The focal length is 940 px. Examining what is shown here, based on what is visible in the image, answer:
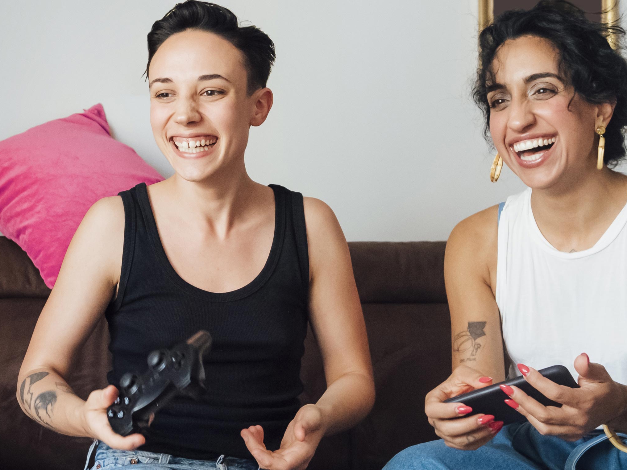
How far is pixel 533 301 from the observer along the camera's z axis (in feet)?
5.13

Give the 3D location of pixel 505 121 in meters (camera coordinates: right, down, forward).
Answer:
(0.28, -0.17, 1.53)

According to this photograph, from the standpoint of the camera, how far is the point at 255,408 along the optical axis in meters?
1.38

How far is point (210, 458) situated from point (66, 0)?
1306 millimetres

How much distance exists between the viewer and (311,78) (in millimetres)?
2285

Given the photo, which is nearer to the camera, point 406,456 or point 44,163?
point 406,456

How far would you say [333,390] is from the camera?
1394mm

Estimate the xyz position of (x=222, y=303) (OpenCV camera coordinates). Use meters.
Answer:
(-0.14, 0.10, 1.39)

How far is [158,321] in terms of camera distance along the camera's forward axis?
54.3 inches

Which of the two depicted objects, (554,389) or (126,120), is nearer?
(554,389)

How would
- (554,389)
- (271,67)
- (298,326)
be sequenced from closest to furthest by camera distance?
(554,389) < (298,326) < (271,67)

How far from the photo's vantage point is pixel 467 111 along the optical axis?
2.36 m

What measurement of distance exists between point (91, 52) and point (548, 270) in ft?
3.93

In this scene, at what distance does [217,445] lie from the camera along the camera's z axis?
4.42 ft

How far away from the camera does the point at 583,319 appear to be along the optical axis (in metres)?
1.54

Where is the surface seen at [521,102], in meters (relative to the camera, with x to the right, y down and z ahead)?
(0.30, -0.20, 1.53)

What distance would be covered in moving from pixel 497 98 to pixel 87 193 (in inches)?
32.3

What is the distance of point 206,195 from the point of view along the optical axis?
4.80 feet

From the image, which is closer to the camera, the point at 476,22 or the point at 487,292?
the point at 487,292

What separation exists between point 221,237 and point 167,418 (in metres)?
0.30

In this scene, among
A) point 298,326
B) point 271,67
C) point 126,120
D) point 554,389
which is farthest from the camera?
point 126,120

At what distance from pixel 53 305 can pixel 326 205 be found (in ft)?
1.87

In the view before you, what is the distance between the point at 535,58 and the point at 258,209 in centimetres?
48
